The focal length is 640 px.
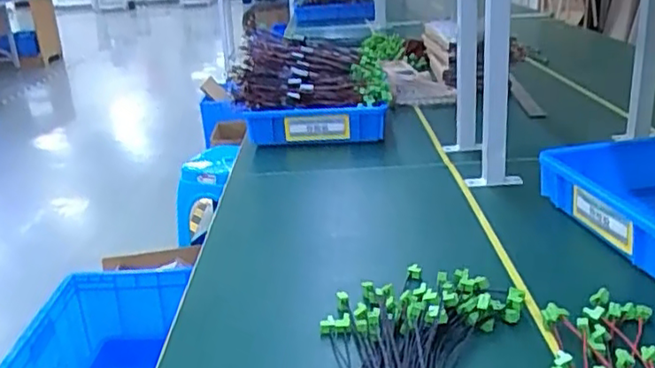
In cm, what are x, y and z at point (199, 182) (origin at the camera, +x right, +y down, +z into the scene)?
(-34.8, -0.4, 172.9)

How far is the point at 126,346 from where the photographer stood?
4.214ft

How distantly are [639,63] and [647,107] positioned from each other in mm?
123

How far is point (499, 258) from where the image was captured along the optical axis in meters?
0.787

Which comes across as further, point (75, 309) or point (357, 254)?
point (75, 309)

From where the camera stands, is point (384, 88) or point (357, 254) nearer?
point (357, 254)

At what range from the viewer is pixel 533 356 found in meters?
0.609

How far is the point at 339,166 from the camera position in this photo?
110.2 centimetres

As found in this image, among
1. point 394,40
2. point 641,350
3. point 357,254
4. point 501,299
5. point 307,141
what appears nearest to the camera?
point 641,350

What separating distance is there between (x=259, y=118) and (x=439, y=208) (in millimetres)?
388

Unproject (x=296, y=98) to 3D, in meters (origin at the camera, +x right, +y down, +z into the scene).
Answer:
(-0.055, -0.153, 1.137)

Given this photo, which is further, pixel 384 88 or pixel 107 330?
pixel 107 330

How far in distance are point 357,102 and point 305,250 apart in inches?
13.91

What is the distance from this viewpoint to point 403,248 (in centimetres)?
84.4

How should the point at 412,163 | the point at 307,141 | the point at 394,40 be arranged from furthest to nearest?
the point at 394,40, the point at 307,141, the point at 412,163

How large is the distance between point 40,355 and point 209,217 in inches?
45.31

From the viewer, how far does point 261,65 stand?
1.224 meters

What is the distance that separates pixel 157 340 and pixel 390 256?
26.01 inches

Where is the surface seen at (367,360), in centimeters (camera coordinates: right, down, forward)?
(3.8, 16.9, 60.8)

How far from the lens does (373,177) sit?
1047 mm

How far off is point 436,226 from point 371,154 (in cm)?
26.9

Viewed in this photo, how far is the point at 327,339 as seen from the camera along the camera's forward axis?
0.651m

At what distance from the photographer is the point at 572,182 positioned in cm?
84.3
